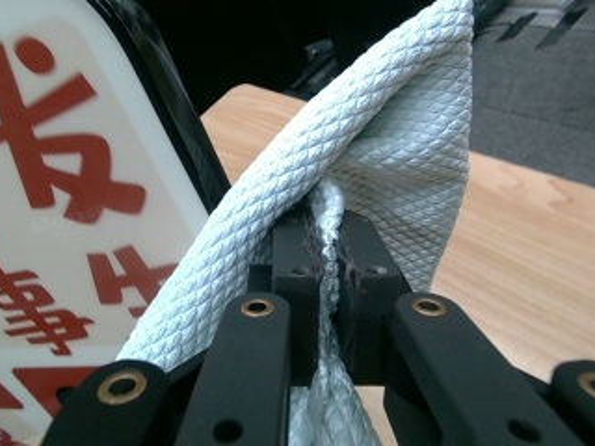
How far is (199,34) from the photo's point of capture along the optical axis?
1167mm

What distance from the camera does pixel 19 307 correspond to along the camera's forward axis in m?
0.158

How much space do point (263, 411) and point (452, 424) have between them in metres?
0.025

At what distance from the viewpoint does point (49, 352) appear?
0.170 m

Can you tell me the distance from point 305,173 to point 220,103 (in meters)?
0.540

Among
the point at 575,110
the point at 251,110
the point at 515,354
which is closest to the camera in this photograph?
the point at 515,354

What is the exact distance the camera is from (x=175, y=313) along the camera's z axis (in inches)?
3.37

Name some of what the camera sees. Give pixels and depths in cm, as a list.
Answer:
- cloth [357,157]: 10.2 cm

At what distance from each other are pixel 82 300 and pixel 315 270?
0.116 metres

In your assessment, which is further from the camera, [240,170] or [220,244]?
[240,170]

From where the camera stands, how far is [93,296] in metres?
0.151

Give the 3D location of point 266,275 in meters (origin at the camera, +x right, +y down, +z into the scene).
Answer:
(-0.007, 0.012, 0.089)

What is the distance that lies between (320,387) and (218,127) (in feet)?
1.699

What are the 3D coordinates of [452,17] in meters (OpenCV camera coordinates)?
(0.035, -0.046, 0.092)

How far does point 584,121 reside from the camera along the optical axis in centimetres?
112.0

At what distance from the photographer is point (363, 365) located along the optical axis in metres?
0.082

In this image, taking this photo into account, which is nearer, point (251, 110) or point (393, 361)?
point (393, 361)

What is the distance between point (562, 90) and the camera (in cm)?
121.3
